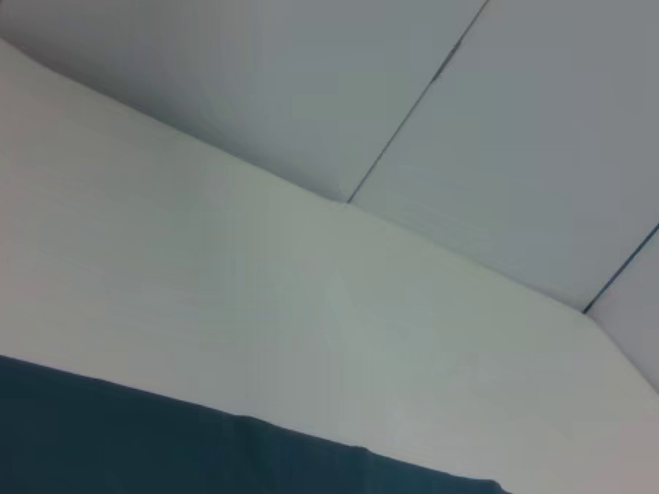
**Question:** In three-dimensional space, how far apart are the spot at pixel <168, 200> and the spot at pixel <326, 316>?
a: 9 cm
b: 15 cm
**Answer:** b: 15 cm

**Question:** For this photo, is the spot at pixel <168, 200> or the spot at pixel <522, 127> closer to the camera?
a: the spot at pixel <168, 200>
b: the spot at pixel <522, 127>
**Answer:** a: the spot at pixel <168, 200>

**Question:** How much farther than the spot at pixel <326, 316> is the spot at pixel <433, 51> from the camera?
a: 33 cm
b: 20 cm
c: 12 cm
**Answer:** b: 20 cm

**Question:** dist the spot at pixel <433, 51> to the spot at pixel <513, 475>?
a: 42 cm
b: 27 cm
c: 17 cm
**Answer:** a: 42 cm

